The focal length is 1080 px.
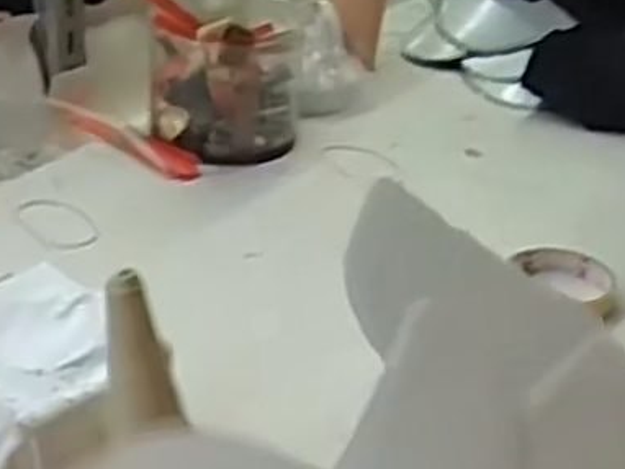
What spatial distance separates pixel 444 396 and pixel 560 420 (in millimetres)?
36

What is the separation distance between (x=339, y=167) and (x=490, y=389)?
2.430 ft

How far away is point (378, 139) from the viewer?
1111 mm

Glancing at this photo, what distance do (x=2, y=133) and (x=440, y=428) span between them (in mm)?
781

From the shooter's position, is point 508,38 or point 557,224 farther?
point 508,38

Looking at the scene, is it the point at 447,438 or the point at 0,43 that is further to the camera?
the point at 0,43

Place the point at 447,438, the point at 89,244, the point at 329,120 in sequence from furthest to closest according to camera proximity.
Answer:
1. the point at 329,120
2. the point at 89,244
3. the point at 447,438

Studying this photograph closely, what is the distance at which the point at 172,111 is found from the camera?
3.275 ft

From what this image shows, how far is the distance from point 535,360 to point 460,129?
0.831 meters

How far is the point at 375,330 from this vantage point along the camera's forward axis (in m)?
0.330

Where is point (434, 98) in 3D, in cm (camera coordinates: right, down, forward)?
(13.2, -14.7, 117.2)

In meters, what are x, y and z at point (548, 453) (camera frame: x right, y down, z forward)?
(0.071, 0.065, 0.322)

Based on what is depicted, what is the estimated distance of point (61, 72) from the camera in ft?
3.439

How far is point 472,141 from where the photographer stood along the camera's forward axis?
1.127 metres

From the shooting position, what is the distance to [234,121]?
0.993 metres

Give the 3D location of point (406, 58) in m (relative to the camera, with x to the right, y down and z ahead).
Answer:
(0.110, -0.206, 1.265)

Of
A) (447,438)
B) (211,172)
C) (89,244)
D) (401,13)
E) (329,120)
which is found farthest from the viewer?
(401,13)

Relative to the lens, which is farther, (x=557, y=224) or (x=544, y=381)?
(x=557, y=224)

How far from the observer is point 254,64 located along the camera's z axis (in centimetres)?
107.9

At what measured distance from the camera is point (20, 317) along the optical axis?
0.582 meters

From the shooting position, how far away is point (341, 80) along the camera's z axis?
3.624 ft

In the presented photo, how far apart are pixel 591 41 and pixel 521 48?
0.274 ft

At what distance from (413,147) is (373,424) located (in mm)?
807
